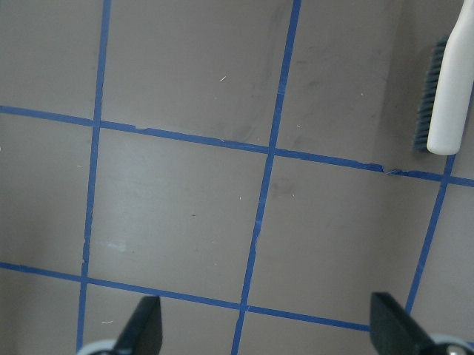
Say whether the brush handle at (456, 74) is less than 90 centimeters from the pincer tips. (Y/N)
Y

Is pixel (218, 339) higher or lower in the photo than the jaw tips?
lower

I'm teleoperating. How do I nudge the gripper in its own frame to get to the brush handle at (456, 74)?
22.7 centimeters to the right / 15.0 centimeters up / 23.7 centimeters forward

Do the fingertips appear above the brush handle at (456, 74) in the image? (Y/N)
N

